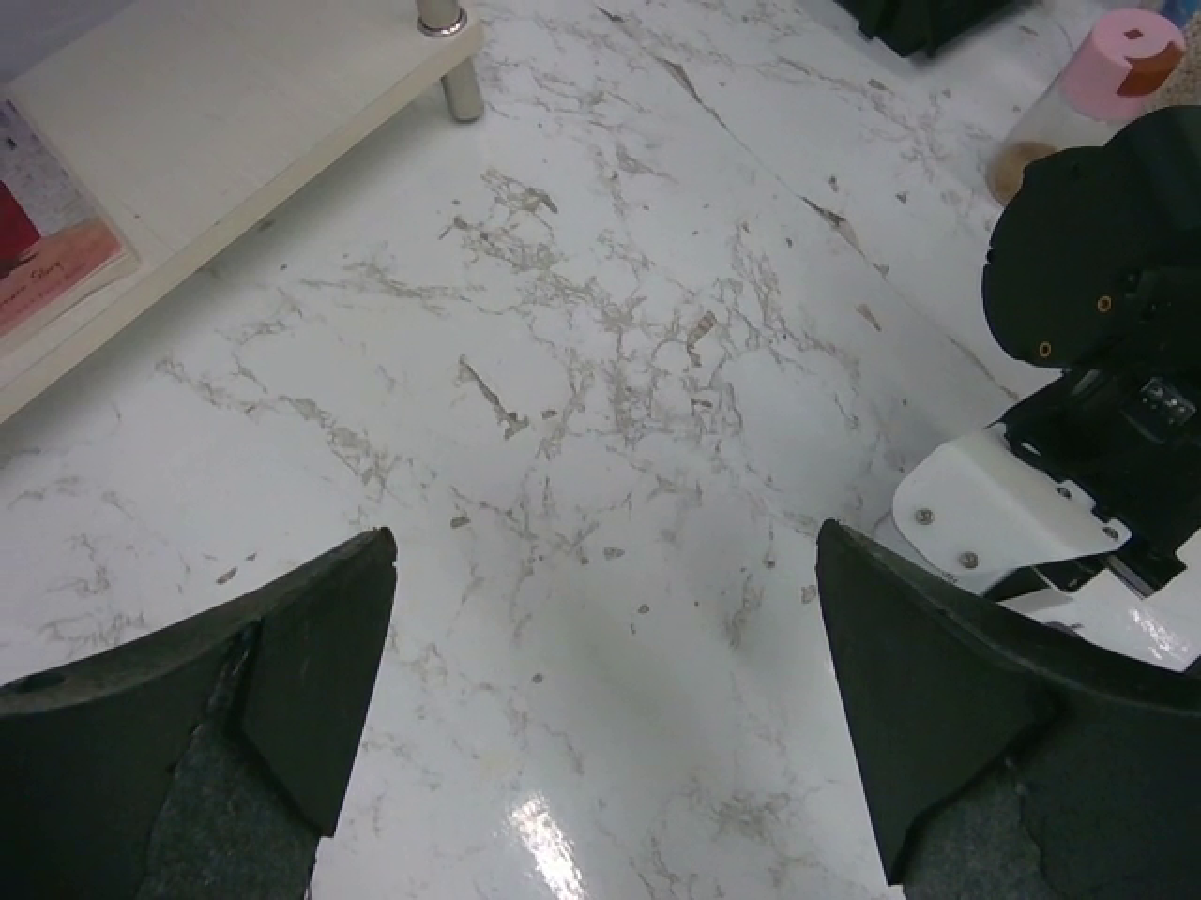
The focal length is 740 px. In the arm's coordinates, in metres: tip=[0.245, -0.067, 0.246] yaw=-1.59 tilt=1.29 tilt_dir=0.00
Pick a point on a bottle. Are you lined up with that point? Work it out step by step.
Bottle: pixel (1132, 47)
Going straight down, the gripper lands at: (634, 680)
Offset right in the image: about 0.266 m
Offset up in the image: about 0.302 m
Image right, in the arm's axes = (cos(yaw), sin(yaw)) = (cos(-1.59), sin(-1.59)) = (-0.019, -1.000)
Image up, in the arm's axes = (-sin(yaw), cos(yaw)) = (1.000, -0.019)
Move = offset right * image right + offset up * image up = 0.266 * (-0.019, -1.000) + 0.302 * (1.000, -0.019) = (0.297, -0.272) m
Goal = tip + move = (0.245, -0.067) + (0.297, -0.272) = (0.542, -0.339) m
Length of the move = sqrt(0.297^2 + (-0.272)^2) = 0.403 m
Lined up (within 0.02 m)? 0.403 >= 0.02, so no
